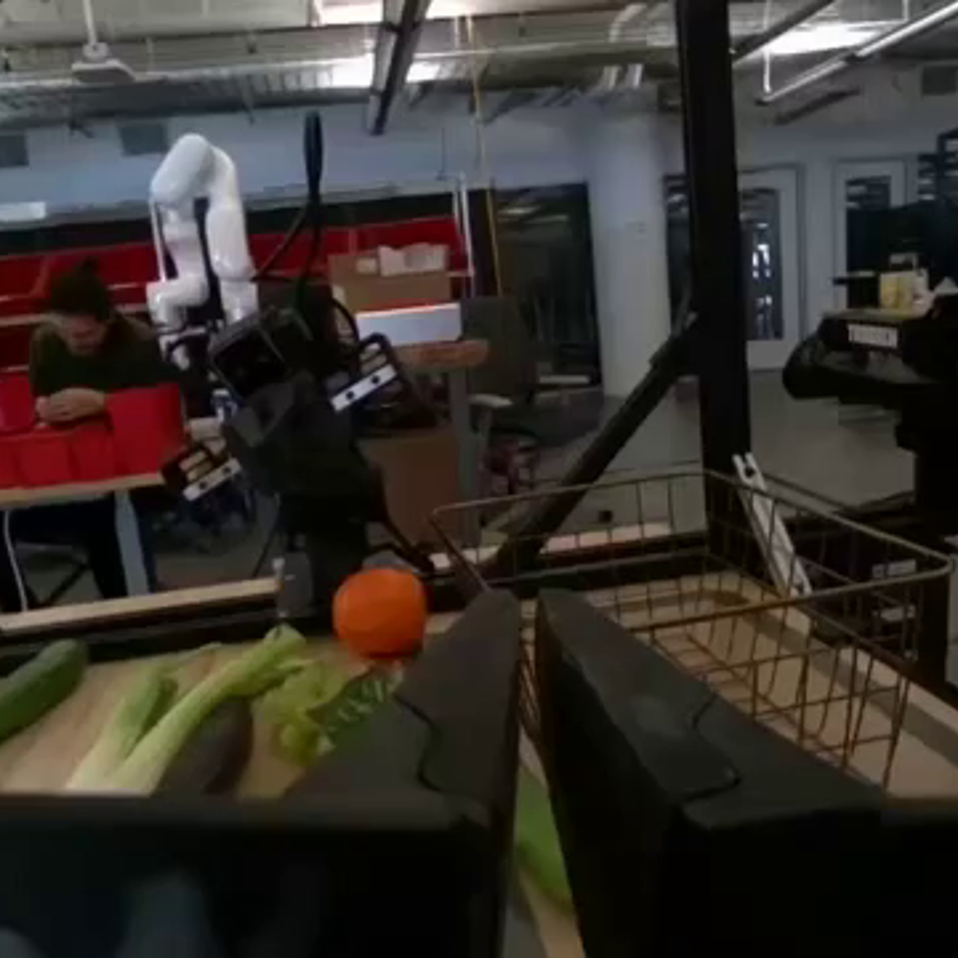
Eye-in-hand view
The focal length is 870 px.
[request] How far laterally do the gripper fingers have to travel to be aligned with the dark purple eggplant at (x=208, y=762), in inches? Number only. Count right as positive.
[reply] -6.2
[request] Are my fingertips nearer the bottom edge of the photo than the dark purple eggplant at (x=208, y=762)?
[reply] no
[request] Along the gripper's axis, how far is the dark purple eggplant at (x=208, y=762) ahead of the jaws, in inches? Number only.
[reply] 12.4
